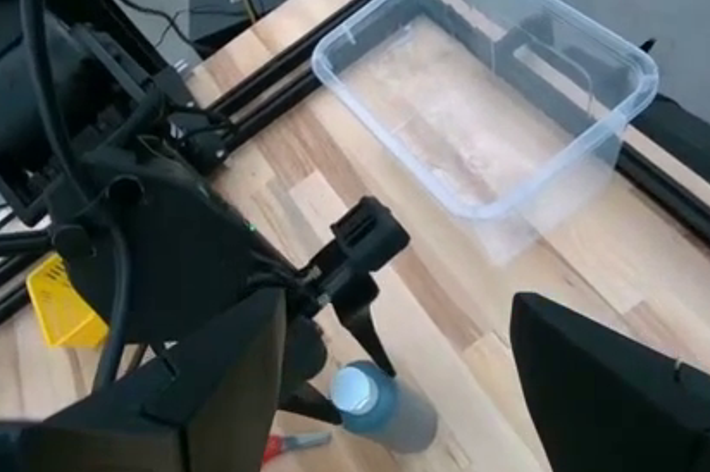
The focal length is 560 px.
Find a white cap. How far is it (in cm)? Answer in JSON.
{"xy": [352, 385], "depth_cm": 36.3}
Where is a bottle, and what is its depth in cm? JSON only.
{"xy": [390, 414], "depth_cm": 37.2}
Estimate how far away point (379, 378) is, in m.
0.370
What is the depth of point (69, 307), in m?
0.662
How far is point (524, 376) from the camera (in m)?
0.099
